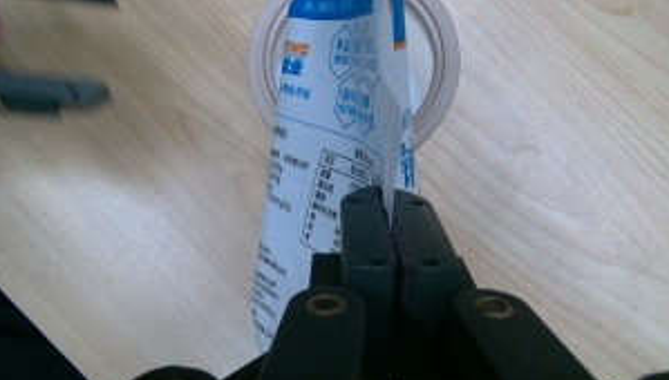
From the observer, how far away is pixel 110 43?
27.9cm

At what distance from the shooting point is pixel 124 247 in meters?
0.270

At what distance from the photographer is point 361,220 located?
0.098 metres

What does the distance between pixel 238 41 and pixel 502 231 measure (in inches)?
7.18

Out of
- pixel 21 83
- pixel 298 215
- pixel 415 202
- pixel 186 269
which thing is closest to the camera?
pixel 415 202

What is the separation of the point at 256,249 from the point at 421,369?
0.643ft

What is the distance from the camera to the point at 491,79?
27.5cm

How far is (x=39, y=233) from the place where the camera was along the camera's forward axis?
0.271 m

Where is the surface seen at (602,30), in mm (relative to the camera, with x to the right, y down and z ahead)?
(153, -91, 277)

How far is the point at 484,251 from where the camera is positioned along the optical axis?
0.268 metres

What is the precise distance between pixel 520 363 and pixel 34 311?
0.285 m

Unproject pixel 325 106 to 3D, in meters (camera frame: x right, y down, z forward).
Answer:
(-0.002, -0.024, 0.141)

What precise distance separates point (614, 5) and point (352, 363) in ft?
0.973

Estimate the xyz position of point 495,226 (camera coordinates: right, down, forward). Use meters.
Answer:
(0.090, 0.021, 0.269)

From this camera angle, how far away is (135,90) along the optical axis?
0.908ft

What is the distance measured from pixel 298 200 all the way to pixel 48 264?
19.2 centimetres

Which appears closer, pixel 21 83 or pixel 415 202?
pixel 415 202

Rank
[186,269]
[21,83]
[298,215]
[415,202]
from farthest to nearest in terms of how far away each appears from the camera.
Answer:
1. [186,269]
2. [21,83]
3. [298,215]
4. [415,202]

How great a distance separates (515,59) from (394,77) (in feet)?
0.618

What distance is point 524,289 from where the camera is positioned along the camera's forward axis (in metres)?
0.266

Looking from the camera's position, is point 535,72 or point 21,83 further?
point 535,72

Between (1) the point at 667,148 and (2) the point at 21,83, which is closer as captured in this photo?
(2) the point at 21,83

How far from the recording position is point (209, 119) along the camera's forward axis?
0.275 m
